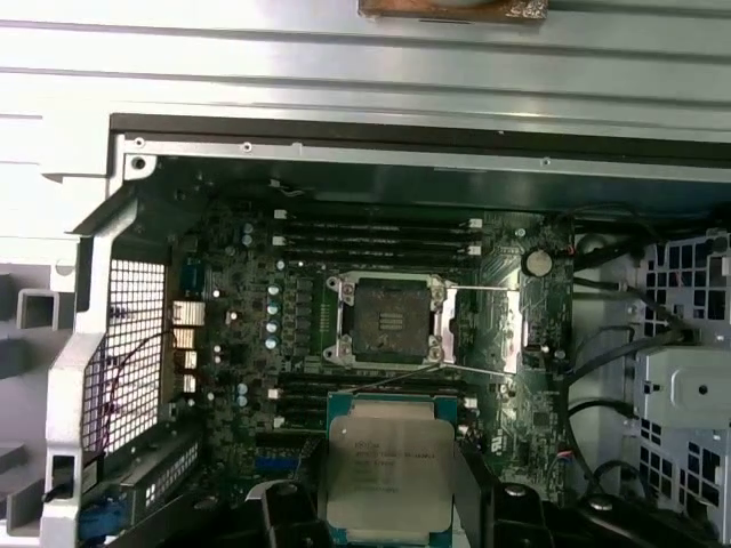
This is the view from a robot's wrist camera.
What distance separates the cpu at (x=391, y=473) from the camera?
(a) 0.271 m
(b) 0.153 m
(b)
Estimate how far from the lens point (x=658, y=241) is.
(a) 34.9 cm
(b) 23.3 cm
(a)
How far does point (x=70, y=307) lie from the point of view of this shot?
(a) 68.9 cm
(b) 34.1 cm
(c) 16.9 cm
(b)
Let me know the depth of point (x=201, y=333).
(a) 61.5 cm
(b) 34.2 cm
(b)
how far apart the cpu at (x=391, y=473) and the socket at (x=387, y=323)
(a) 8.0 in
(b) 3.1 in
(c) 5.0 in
(a)
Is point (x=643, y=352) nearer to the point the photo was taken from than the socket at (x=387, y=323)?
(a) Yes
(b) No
(a)
